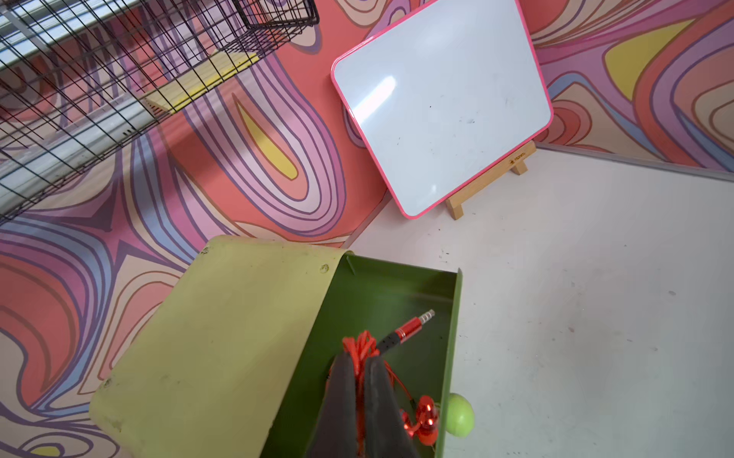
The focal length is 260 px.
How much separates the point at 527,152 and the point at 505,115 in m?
0.074

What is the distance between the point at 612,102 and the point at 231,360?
2.231ft

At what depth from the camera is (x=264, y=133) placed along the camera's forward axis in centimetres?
39.7

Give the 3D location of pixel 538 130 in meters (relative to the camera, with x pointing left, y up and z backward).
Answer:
(-0.321, 0.168, -0.484)

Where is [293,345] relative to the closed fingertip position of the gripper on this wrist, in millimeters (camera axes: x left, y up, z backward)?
(58, -37, -102)

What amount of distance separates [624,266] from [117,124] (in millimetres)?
562

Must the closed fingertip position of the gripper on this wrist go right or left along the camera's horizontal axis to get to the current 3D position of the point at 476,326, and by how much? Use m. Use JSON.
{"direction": "right", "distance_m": 0.157}

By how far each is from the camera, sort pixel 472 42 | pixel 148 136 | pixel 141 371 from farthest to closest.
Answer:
pixel 472 42
pixel 148 136
pixel 141 371

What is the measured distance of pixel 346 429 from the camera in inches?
2.45

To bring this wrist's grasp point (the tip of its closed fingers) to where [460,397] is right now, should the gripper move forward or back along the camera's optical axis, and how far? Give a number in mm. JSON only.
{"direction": "forward", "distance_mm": 91}

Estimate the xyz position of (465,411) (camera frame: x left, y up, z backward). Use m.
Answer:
(-0.068, -0.123, -0.180)

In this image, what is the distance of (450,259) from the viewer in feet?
1.477

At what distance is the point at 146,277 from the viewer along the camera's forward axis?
1.145ft

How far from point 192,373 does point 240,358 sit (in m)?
0.045

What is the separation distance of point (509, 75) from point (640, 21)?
0.172 metres

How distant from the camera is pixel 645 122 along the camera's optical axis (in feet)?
1.475

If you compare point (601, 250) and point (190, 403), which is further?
point (601, 250)

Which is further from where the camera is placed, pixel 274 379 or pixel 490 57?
pixel 490 57

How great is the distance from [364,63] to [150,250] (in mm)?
398

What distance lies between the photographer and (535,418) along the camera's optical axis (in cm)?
29.5

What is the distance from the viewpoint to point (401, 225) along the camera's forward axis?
532 mm

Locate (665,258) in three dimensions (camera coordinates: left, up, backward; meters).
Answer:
(-0.400, -0.043, -0.344)

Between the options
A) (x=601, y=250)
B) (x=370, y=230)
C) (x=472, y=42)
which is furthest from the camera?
(x=370, y=230)

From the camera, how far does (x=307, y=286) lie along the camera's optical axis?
22.7cm

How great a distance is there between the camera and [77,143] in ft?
0.512

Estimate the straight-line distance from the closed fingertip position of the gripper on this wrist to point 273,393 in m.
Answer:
0.124

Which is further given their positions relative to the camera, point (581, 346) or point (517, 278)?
point (517, 278)
